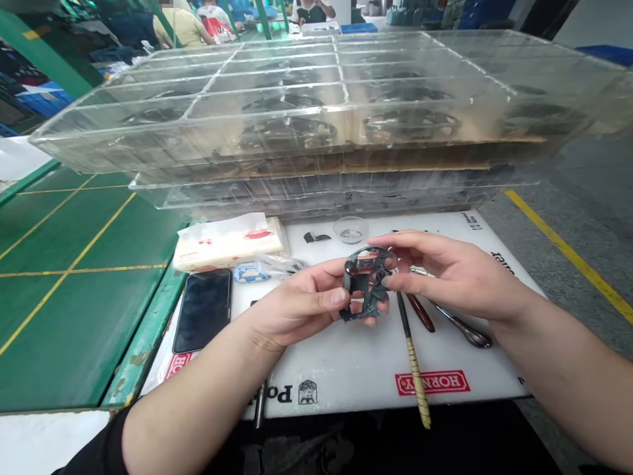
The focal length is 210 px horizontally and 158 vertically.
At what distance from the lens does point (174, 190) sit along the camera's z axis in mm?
341

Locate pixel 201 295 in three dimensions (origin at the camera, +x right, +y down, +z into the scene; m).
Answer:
(-0.188, 0.127, 0.363)

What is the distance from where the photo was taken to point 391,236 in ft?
0.638

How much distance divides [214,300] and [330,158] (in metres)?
0.335

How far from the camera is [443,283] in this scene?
0.556 feet

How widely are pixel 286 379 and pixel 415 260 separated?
10.51 inches

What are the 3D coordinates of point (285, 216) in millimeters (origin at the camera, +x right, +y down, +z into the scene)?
(-60, -56, 425)

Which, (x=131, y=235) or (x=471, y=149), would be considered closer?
(x=471, y=149)

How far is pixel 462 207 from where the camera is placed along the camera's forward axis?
41.0cm

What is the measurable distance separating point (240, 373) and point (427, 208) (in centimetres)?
46.5

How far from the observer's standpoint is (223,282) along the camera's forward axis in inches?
14.71

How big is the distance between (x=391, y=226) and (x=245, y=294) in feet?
1.051

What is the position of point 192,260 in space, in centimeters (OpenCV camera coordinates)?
(-20.2, 5.0, 36.4)

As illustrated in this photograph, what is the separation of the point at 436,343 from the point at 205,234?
0.414m

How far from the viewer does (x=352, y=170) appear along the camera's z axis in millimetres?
258

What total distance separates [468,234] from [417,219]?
0.339 feet

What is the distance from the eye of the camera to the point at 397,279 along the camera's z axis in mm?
178

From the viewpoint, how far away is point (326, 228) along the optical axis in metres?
0.434

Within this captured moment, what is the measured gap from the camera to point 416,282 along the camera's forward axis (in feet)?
0.577
